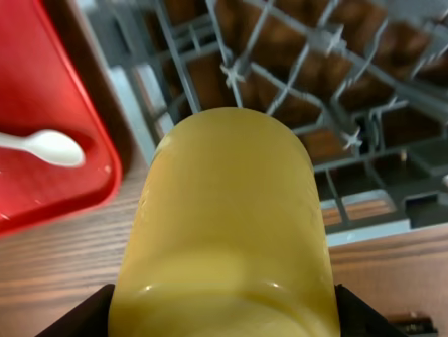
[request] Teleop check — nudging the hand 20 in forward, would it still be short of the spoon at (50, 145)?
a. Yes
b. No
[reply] b
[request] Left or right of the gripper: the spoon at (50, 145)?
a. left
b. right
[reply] a
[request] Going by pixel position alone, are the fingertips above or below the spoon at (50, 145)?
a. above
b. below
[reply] b
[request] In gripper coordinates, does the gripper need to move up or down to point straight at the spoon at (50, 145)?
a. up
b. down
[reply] b
